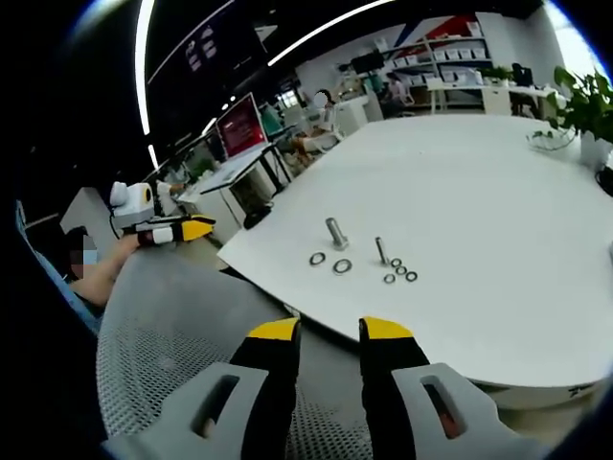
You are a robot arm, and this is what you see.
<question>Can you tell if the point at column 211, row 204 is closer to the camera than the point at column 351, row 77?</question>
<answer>Yes.</answer>
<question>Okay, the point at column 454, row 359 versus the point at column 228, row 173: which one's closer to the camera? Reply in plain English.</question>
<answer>The point at column 454, row 359 is in front.</answer>
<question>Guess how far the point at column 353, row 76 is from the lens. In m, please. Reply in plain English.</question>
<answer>3.46 meters or so.</answer>
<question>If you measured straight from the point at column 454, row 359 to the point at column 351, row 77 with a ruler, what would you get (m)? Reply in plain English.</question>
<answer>4.88 meters</answer>
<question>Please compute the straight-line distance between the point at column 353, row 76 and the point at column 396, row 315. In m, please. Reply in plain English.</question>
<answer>About 4.79 meters, straight-line.</answer>
